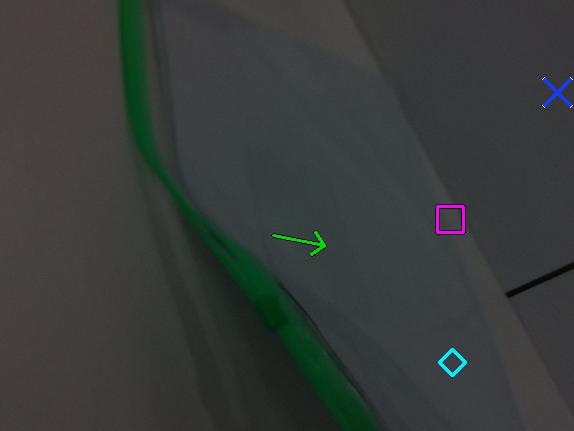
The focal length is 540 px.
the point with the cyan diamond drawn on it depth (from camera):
30.1 centimeters
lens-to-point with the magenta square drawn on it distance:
38.9 centimeters
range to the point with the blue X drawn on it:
35.1 centimeters
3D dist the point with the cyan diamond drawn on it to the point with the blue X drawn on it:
18.6 centimeters
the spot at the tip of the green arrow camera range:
28.1 centimeters
